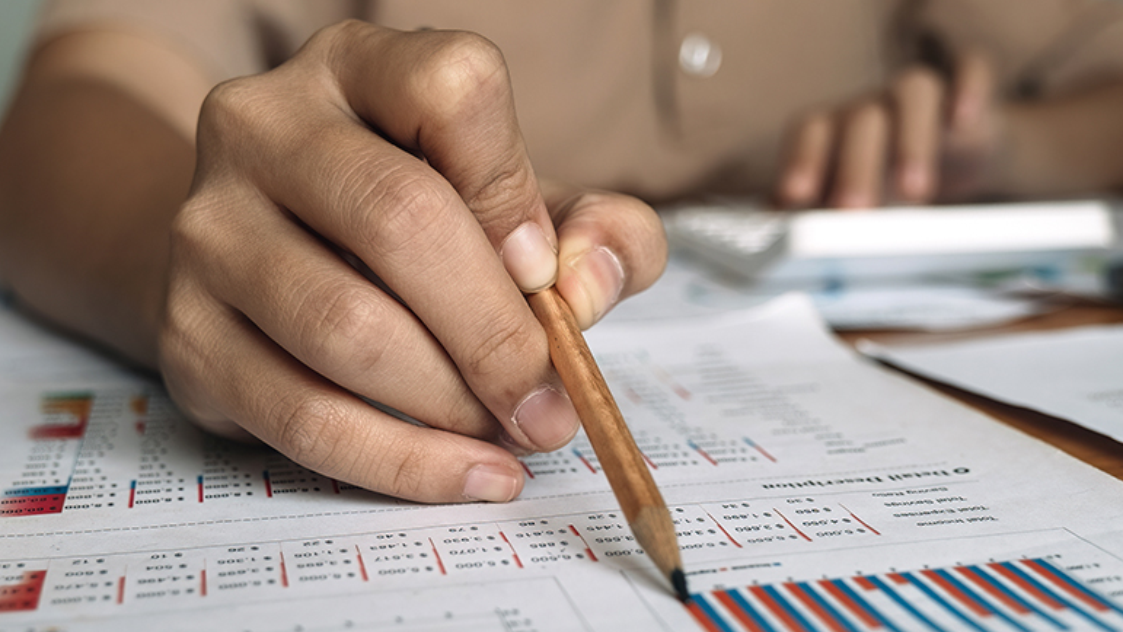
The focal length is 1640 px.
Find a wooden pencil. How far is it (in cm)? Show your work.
Location: (612, 439)
Edge pixels: (542, 291), (685, 599)
Apparent size = √((685 - 542)² + (599 - 291)²) = 340 px
Real size ≈ 5.3 cm
Distance = focal length · real size / apparent size = 1640 · 5.3 / 340 = 25.6 cm
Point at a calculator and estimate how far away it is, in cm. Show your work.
Location: (886, 241)
Edge pixels: (669, 245), (1110, 233)
Apparent size = √((1110 - 669)² + (245 - 233)²) = 441 px
Real size ≈ 13.4 cm
Distance = focal length · real size / apparent size = 1640 · 13.4 / 441 = 49.8 cm
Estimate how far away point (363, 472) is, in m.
0.282
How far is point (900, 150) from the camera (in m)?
0.577
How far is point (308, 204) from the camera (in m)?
0.282
